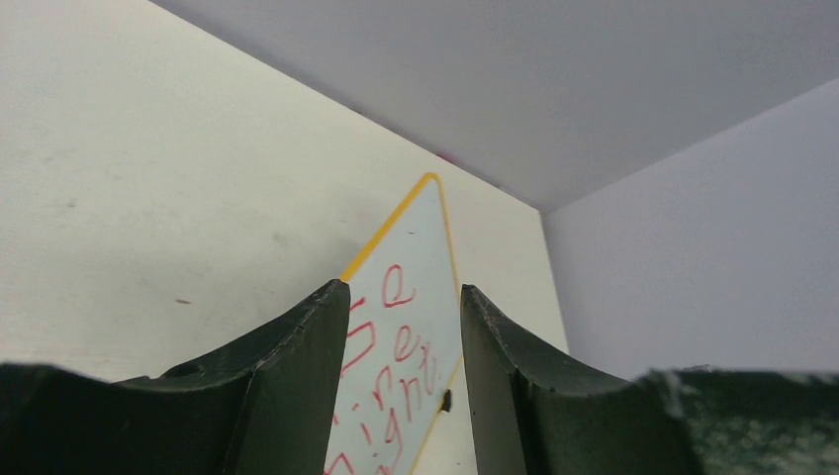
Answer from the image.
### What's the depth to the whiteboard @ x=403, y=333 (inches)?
approx. 16.4 inches

